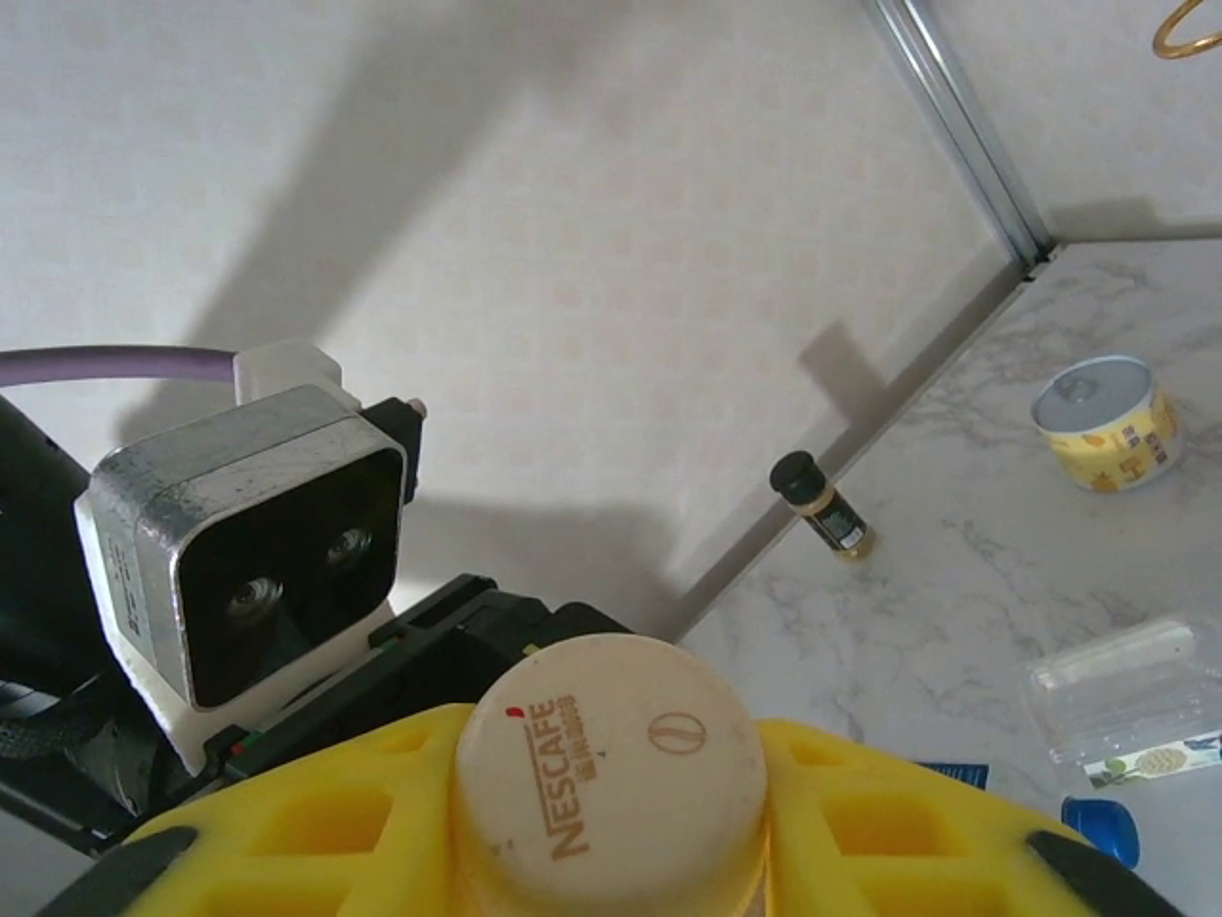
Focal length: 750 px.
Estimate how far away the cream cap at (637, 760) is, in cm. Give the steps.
Actual size ≈ 3.0 cm
Edge pixels: (472, 834), (744, 713)
Apparent size = √((744 − 472)² + (834 − 713)²) = 298 px
Depth = focal length × actual size ÷ apparent size = 750 × 3.0 ÷ 298 = 7.6 cm
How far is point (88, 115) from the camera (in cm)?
53.0
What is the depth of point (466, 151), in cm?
61.8
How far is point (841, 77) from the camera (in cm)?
70.9
